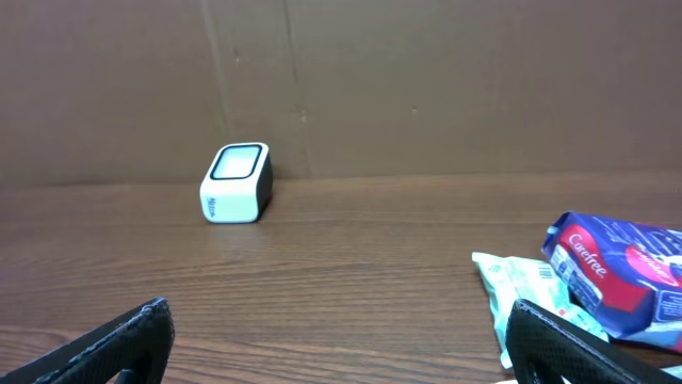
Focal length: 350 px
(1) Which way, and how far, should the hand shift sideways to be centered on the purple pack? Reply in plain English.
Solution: Centering the tool tip on the purple pack calls for a sideways translation of 0.21 m to the right.
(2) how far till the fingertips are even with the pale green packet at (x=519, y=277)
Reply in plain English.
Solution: The axial distance from the jaws to the pale green packet at (x=519, y=277) is 0.19 m.
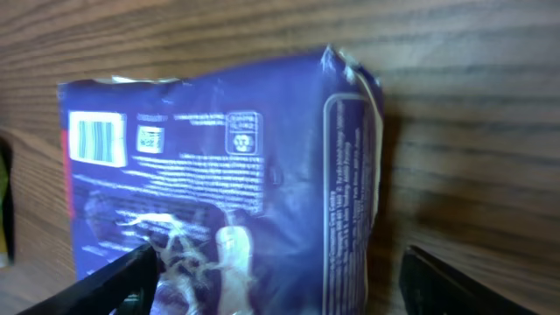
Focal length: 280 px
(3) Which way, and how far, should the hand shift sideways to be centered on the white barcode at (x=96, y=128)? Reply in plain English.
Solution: Centering the tool tip on the white barcode at (x=96, y=128) calls for a sideways translation of 0.06 m to the left.
